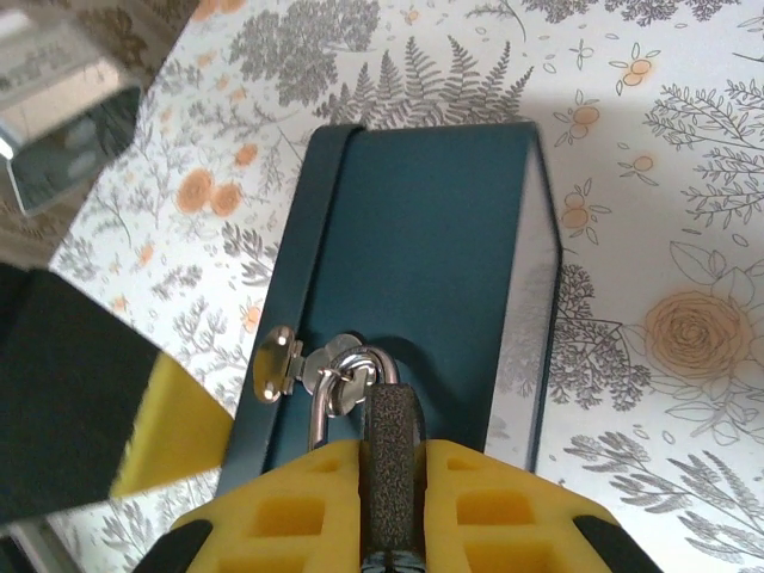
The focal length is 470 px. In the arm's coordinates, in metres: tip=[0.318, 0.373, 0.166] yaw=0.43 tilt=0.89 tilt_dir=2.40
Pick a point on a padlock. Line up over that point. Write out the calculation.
Padlock: at (393, 424)
Going straight down, the gripper lands at: (525, 460)
Error right in the picture ≈ 0.007 m (as if seen from straight overhead; perspective puts the point's pixel left of the landing spot)
Error up in the picture ≈ 0.007 m
Picture right, in the arm's axes = (cos(yaw), sin(yaw)) = (cos(0.43), sin(0.43)) = (0.909, 0.417)
Picture up, in the arm's axes = (-sin(yaw), cos(yaw)) = (-0.417, 0.909)
Move = error right × picture right + error up × picture up = 0.007 × (0.909, 0.417) + 0.007 × (-0.417, 0.909) = (0.003, 0.009) m
New position = tip + move = (0.318, 0.373) + (0.003, 0.009) = (0.321, 0.382) m
Distance to move = √(0.003² + 0.009²) = 0.009 m
Lined up already (within 0.02 m)? 0.009 < 0.02, so yes
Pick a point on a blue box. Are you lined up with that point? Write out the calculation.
Blue box: at (442, 226)
Going straight down, the gripper lands at: (525, 460)
Error right in the picture ≈ 0.006 m (as if seen from straight overhead; perspective puts the point's pixel left of the landing spot)
Error up in the picture ≈ 0.062 m
Picture right, in the arm's axes = (cos(yaw), sin(yaw)) = (cos(0.43), sin(0.43)) = (0.909, 0.417)
Picture up, in the arm's axes = (-sin(yaw), cos(yaw)) = (-0.417, 0.909)
Move = error right × picture right + error up × picture up = 0.006 × (0.909, 0.417) + 0.062 × (-0.417, 0.909) = (-0.020, 0.059) m
New position = tip + move = (0.318, 0.373) + (-0.020, 0.059) = (0.298, 0.432) m
Distance to move = √((-0.020)² + 0.059²) = 0.062 m
Lined up (within 0.02 m)? 0.062 ≥ 0.02, so no
